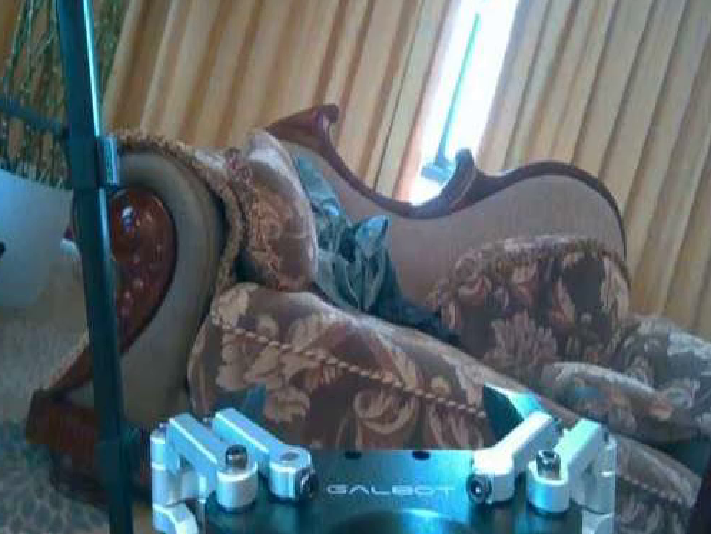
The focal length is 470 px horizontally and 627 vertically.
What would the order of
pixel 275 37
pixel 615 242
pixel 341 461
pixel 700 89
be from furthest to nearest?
pixel 700 89 → pixel 275 37 → pixel 615 242 → pixel 341 461

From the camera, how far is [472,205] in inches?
76.51

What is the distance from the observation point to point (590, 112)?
2554 millimetres

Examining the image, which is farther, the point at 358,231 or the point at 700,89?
the point at 700,89

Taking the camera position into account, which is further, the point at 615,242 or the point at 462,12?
the point at 462,12

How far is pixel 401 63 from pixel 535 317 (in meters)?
1.24

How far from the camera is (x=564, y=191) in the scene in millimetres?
2005

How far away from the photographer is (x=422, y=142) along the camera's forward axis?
7.843 feet

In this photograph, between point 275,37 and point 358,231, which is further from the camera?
point 275,37

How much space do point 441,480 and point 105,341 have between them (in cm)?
40.9

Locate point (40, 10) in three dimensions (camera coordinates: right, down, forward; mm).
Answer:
(-1146, -700, 1653)

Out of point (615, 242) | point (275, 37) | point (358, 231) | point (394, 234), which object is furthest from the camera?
point (275, 37)

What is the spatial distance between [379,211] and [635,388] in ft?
3.22

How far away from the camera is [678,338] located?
158.8 centimetres

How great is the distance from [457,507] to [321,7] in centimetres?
244.3

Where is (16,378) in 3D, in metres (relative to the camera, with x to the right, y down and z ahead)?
(-0.911, 0.224, 1.247)

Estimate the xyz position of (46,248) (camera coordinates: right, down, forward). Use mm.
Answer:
(-1055, -49, 1574)

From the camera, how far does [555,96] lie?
2527 millimetres

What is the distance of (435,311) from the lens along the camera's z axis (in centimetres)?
158.5

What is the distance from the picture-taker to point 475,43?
2.54 meters

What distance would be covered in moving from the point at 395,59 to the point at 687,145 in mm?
1734

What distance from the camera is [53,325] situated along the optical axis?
1.54 m

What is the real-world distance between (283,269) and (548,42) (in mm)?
2100
